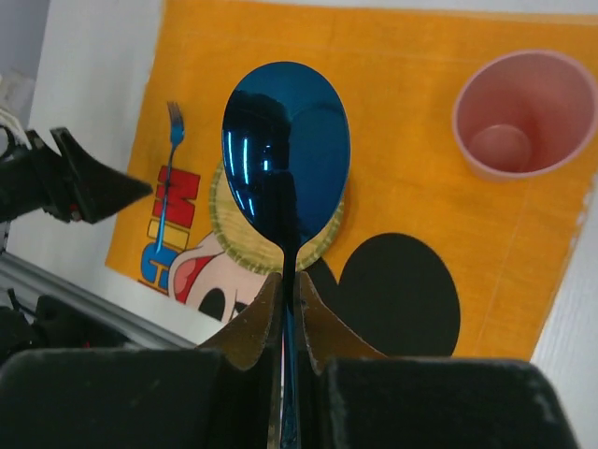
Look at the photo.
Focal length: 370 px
**Question:** Compare the spot at [72, 121] with the blue spoon at [285, 159]: which one is closer to the camera? Answer in JSON.
**Answer:** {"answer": "blue spoon at [285, 159]"}

**Question:** How far away does the pink cup at [523, 112] sit from the point where this was shot (centimeters)? Answer in JSON.
**Answer:** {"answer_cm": 32.1}

**Question:** What's the camera's distance to the spot at [591, 224] (centimeters)? Answer in JSON.
**Answer:** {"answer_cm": 33.5}

**Question:** From where this photo was taken, how far away is the spot at [356, 349] (centimeters)? Answer in JSON.
**Answer:** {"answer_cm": 7.9}

